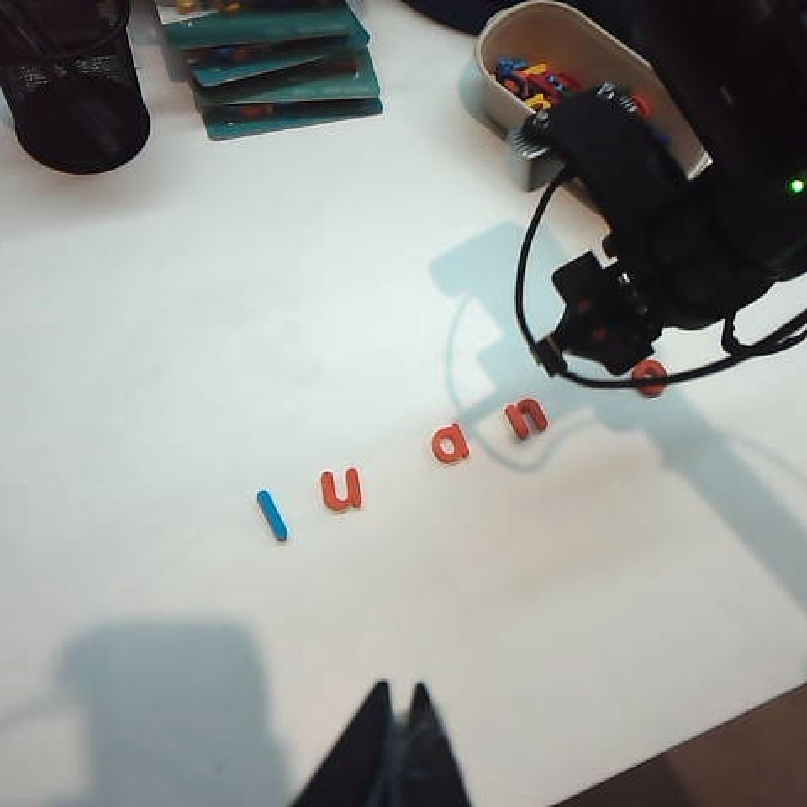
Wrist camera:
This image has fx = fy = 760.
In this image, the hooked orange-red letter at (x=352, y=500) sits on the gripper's left.
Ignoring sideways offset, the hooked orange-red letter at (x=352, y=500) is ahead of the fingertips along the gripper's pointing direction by 31 cm.
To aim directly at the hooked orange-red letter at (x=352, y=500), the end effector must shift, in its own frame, down.
